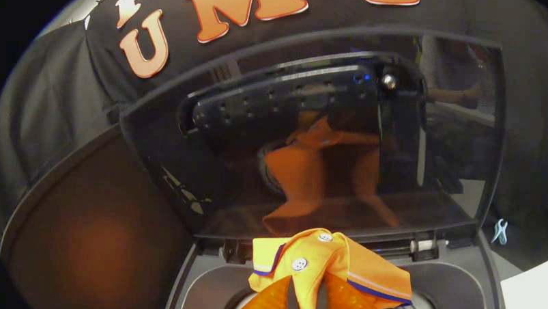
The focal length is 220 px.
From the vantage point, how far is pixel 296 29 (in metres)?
0.54

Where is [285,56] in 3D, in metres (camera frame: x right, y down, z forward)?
(0.022, -0.331, 0.598)

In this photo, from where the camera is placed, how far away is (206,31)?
24.38 inches

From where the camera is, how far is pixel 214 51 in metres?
0.66

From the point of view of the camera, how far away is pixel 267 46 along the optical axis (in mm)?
595

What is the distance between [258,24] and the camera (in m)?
0.56

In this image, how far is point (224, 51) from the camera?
25.59 inches

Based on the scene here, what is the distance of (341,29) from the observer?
1.635ft

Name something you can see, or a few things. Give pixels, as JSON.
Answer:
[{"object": "orange shirt", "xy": [334, 259]}]

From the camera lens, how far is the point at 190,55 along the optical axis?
69.5 cm

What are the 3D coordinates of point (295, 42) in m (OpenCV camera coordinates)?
(0.045, -0.371, 0.563)
